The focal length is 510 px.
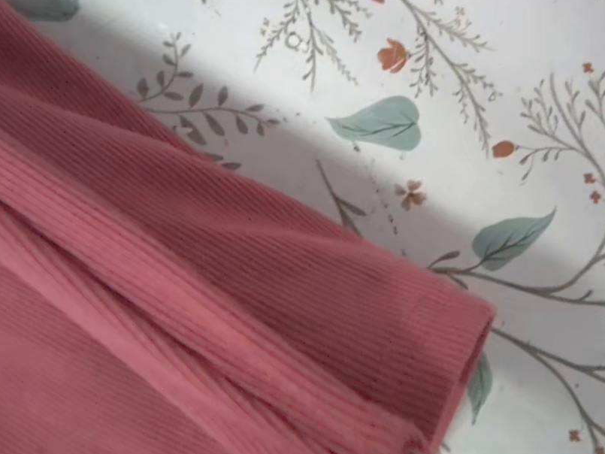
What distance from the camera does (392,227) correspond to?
17.7 cm

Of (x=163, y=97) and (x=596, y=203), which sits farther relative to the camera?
(x=163, y=97)

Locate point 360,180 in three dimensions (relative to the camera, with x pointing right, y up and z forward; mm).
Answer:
(22, 16, 180)

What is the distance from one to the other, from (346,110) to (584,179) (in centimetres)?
9.0

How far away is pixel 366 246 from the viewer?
0.170 metres

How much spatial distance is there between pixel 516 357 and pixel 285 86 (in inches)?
4.83

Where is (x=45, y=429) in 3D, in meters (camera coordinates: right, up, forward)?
(-0.079, -0.060, 0.181)

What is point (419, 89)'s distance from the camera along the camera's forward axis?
0.593ft

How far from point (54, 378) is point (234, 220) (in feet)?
0.241

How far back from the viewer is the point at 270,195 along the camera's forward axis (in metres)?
0.175

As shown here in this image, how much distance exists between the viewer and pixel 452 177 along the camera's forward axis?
0.575ft

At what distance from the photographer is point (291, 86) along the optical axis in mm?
188

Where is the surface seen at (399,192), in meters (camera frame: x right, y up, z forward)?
(0.036, 0.012, 0.178)

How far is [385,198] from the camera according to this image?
17.8cm

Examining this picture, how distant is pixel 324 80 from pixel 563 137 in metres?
0.091

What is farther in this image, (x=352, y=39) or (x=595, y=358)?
(x=352, y=39)

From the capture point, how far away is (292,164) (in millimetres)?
185

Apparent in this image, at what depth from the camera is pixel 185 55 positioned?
195mm

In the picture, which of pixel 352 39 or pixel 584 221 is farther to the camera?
pixel 352 39

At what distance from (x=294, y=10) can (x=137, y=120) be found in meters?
0.068

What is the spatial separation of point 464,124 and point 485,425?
0.099m
